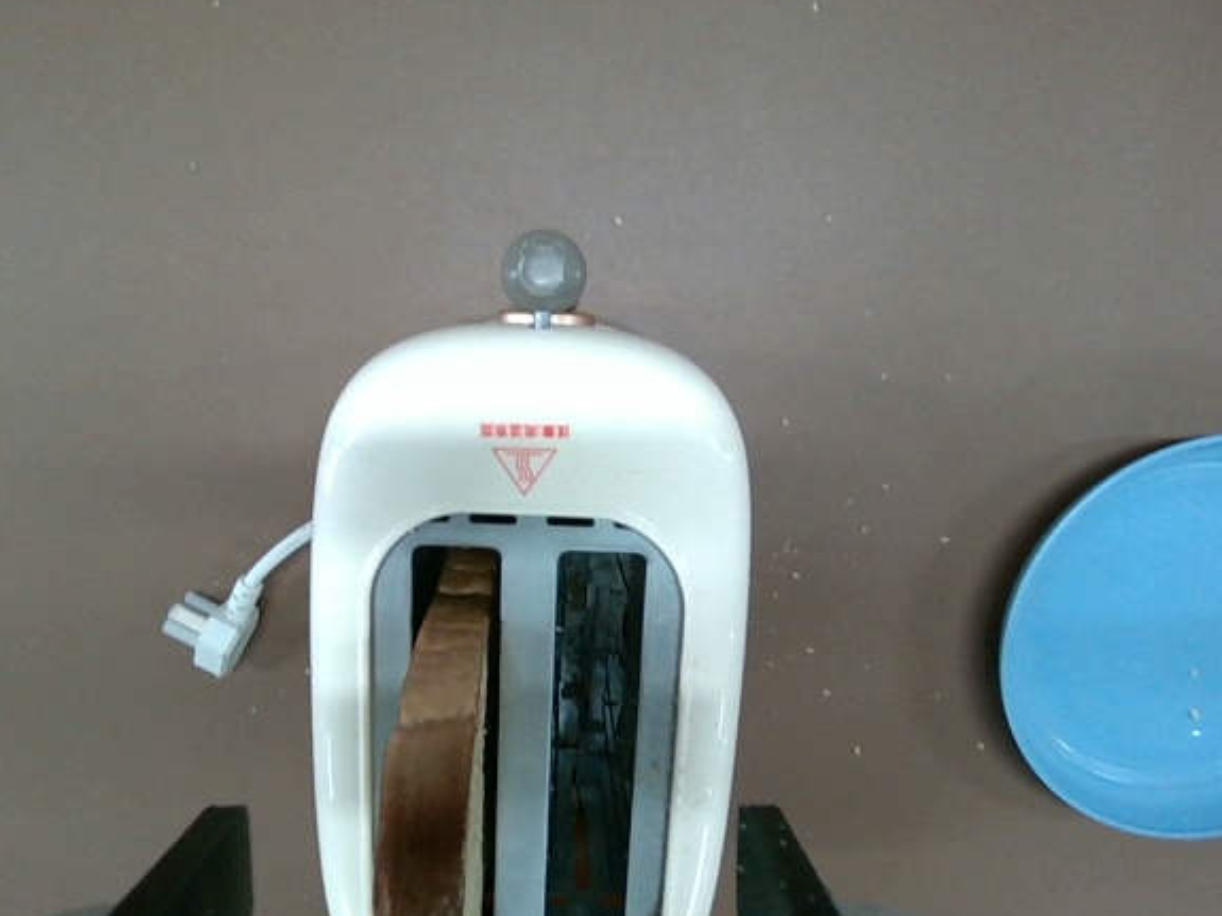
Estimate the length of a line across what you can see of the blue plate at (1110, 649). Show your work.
Real span ≈ 17.2 cm
Edge pixels: (1111, 477), (1111, 825)
Span in pixels = 825 − 477 = 348 px
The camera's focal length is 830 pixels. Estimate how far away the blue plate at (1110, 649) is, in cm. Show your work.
Distance = focal length × real span ÷ span in pixels = 830 × 17.2 ÷ 348 = 41.0 cm
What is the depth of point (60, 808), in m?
0.43
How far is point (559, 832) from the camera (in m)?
0.27
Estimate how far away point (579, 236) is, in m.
0.37
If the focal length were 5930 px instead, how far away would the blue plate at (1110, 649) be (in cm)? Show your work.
Distance = focal length × real span ÷ span in pixels = 5930 × 17.2 ÷ 348 = 293.1 cm
